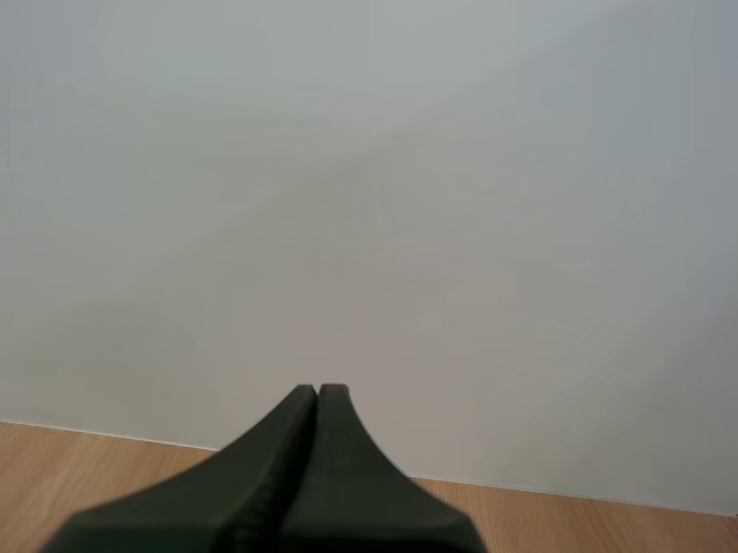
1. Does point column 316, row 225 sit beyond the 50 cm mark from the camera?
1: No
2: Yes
1
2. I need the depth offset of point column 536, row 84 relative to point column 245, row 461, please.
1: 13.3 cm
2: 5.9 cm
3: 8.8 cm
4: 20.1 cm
4
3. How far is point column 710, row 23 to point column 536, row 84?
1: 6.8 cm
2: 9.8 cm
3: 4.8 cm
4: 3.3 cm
2
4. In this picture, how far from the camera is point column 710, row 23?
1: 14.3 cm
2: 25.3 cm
2
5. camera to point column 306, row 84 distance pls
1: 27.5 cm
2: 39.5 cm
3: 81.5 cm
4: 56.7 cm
1
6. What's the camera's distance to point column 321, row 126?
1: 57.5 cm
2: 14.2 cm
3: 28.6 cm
3
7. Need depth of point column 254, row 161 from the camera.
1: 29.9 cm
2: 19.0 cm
1
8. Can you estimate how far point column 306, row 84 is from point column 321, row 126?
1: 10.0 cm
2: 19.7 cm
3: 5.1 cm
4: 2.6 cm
4
